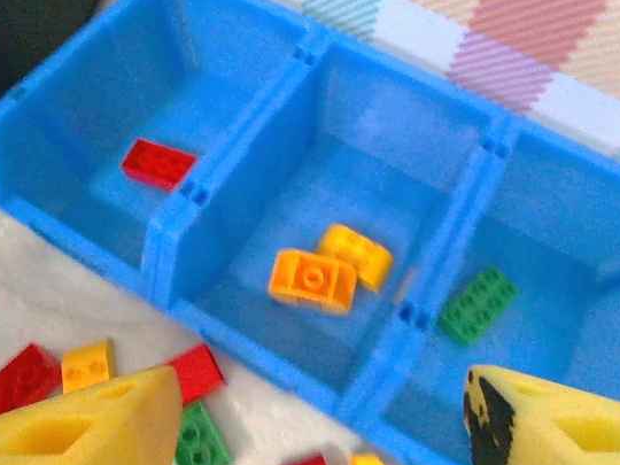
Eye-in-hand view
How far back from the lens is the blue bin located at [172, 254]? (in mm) 275 mm
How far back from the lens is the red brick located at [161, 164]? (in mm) 386 mm
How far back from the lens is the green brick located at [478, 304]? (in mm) 357 mm
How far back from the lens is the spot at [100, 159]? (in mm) 399 mm
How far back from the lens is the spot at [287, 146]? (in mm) 363 mm
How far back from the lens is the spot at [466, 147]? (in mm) 354 mm
